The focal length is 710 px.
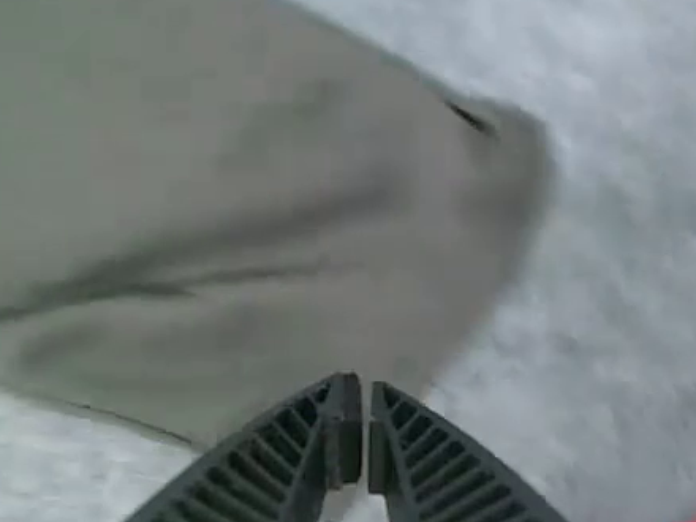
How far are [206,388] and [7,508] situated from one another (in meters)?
0.08

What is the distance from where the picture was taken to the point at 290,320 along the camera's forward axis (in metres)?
0.25

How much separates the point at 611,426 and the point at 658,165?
9.7cm

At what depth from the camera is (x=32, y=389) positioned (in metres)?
0.25

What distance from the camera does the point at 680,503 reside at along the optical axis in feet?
0.85

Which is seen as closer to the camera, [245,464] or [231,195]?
[245,464]

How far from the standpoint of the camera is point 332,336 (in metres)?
0.25

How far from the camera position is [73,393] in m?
0.25

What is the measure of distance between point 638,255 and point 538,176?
4.7 centimetres

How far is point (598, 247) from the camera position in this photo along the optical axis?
24.8 centimetres

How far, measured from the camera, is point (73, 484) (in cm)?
25.4

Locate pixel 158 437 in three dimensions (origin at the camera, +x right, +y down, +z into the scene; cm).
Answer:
(-6.5, 6.1, 25.3)

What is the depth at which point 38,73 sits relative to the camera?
0.24m

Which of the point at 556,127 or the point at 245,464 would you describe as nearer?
the point at 245,464

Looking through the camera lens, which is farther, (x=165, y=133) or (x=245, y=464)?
(x=165, y=133)

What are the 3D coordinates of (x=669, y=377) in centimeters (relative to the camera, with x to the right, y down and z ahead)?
(11.9, 4.3, 25.5)

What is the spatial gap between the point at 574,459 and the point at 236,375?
12.7 centimetres

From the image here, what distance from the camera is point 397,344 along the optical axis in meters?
0.25

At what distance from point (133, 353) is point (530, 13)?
0.18m

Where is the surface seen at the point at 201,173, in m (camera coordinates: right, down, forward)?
(-0.048, -0.029, 0.243)

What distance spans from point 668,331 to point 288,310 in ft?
0.45
